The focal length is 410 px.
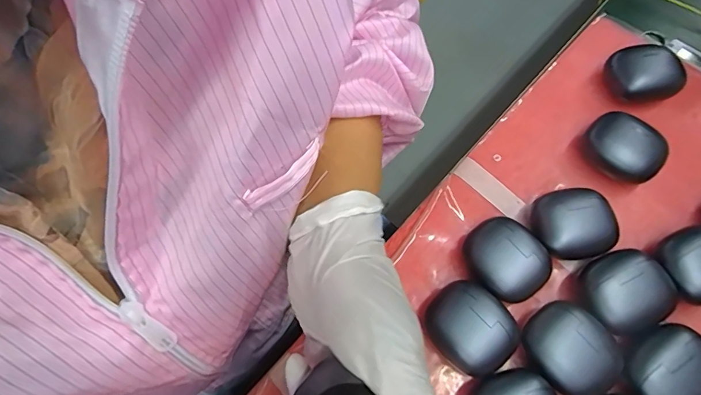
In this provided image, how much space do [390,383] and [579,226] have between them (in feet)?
0.636

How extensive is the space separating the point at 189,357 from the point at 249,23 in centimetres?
17.3

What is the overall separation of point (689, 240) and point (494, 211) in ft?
0.415

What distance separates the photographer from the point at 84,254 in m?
0.188

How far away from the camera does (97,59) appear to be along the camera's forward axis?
10.8cm

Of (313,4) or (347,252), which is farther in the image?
(347,252)

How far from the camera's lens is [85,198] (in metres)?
0.176

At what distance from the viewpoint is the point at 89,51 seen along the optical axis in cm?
10.8

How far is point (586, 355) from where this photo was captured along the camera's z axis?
0.830 feet

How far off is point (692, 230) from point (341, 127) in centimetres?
25.6

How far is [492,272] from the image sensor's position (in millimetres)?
279

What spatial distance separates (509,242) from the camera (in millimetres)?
278

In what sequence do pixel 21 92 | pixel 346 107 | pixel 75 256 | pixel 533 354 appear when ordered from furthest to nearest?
pixel 533 354 > pixel 346 107 > pixel 75 256 > pixel 21 92

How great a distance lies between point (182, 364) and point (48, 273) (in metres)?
0.082

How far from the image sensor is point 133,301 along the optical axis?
0.195m

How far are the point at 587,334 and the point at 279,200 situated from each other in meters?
0.208

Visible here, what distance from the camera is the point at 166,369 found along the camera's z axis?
21.5cm

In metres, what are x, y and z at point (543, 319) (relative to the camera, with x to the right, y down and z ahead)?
(0.124, 0.078, 0.264)

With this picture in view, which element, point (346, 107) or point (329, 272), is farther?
point (346, 107)

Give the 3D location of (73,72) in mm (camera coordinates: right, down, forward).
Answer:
(-102, -46, 152)

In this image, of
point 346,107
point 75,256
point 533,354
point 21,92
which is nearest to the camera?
point 21,92

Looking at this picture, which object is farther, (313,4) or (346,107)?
(346,107)

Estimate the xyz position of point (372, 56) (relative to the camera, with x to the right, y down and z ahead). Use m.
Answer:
(0.013, -0.082, 0.240)
